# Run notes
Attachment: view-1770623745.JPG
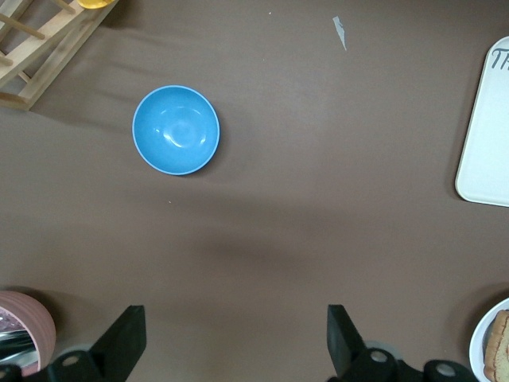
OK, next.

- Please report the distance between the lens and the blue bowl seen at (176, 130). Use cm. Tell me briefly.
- Depth: 50.8 cm.
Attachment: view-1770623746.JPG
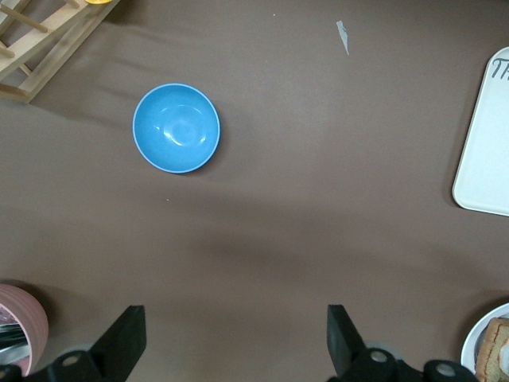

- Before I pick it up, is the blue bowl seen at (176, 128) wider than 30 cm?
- No.
